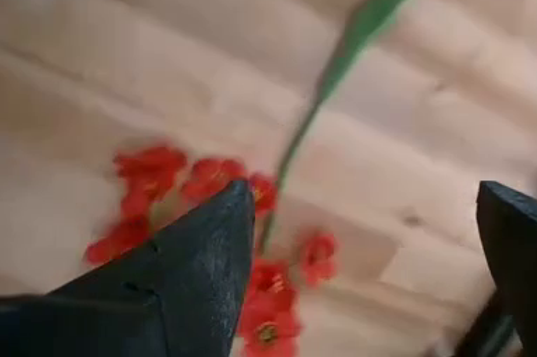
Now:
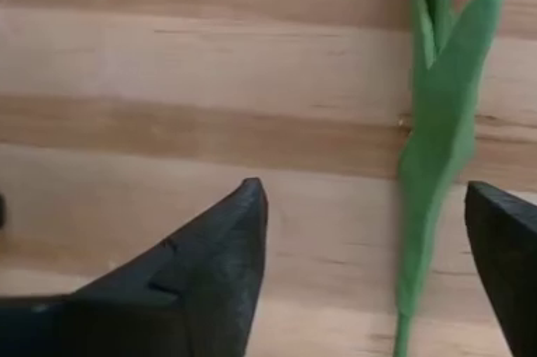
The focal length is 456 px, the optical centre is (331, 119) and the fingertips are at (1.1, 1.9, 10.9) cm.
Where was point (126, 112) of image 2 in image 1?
out of view
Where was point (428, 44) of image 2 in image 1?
out of view
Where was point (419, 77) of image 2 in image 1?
out of view
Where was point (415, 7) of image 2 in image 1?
out of view
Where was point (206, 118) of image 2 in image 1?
out of view
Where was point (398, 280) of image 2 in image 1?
[322, 82]
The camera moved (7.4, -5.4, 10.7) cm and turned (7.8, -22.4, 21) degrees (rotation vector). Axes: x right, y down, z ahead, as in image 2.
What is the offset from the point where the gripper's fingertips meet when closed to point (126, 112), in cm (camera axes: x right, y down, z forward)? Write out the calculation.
In image 1: out of view, so can't triangulate
Depth ≈ 14.6 cm
Right of the camera = (x − centre x) × depth ÷ focal length = (126 − 331) × 14.6 ÷ 456 = -6.6 cm
Down from the camera = (y − centre y) × depth ÷ focal length = (112 − 119) × 14.6 ÷ 456 = -0.2 cm
From the fingertips = (right, down, depth) − fingertips = (-6.6, -0.2, 14.6) − (1.1, 1.9, 10.9) = (-7.7, -2.1, 3.7) cm
Between the fingers? no
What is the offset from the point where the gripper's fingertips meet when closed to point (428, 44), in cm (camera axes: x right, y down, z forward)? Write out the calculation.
In image 1: out of view, so can't triangulate
Depth ≈ 12.3 cm
Right of the camera = (x − centre x) × depth ÷ focal length = (428 − 331) × 12.3 ÷ 456 = 2.6 cm
Down from the camera = (y − centre y) × depth ÷ focal length = (44 − 119) × 12.3 ÷ 456 = -2.0 cm
From the fingertips = (right, down, depth) − fingertips = (2.6, -2.0, 12.3) − (1.1, 1.9, 10.9) = (1.5, -3.9, 1.4) cm
Between the fingers? no
